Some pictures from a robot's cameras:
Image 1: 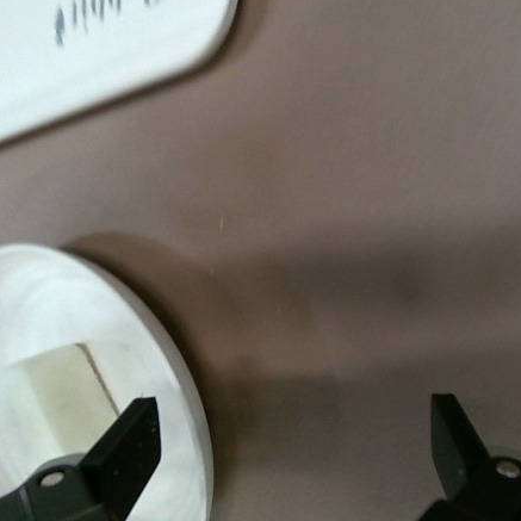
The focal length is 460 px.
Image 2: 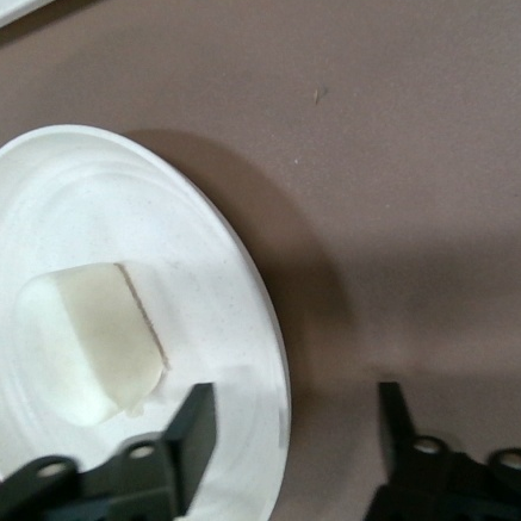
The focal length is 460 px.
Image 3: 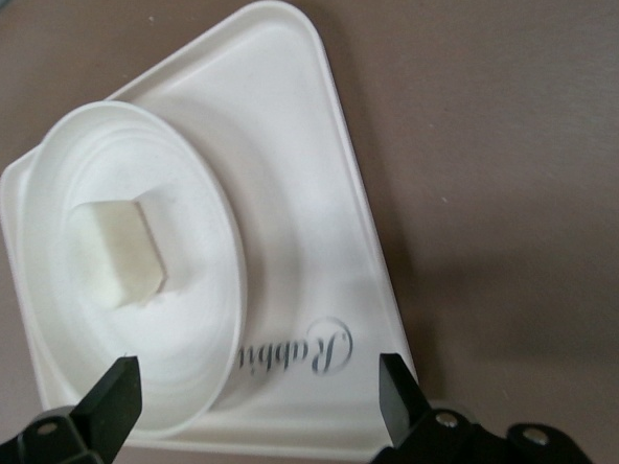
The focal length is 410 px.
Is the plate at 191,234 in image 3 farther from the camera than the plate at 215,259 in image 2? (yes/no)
yes

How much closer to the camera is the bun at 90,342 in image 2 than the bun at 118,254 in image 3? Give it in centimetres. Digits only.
4.6

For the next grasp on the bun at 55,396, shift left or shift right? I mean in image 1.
left

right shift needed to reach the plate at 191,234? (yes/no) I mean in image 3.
no

